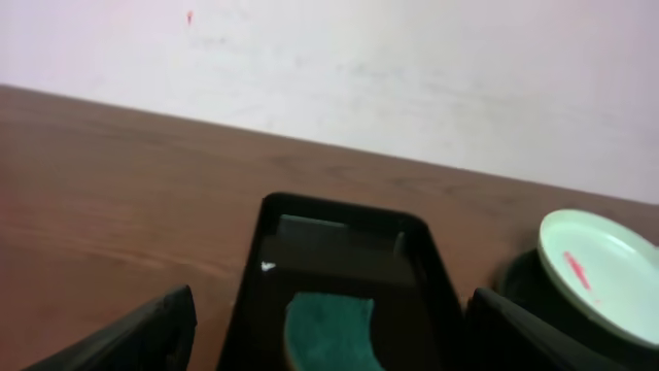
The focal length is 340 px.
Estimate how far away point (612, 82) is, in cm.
57.6
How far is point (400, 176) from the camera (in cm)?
56.7
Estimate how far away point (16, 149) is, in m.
0.406
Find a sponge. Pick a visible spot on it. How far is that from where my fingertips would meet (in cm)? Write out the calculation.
Where the fingertips would meet: pixel (329, 304), depth ≈ 9.5 cm
Sponge: pixel (327, 318), depth ≈ 27.4 cm
Ahead = object depth − fingertip depth = 27.4 − 9.5 = 17.9 cm
Right of the fingertips ≈ -0.3 cm
Down from the fingertips ≈ 7.5 cm
Distance = √(ahead² + right² + down²) = √(17.9² + (-0.3)² + 7.5²) = 19.4 cm
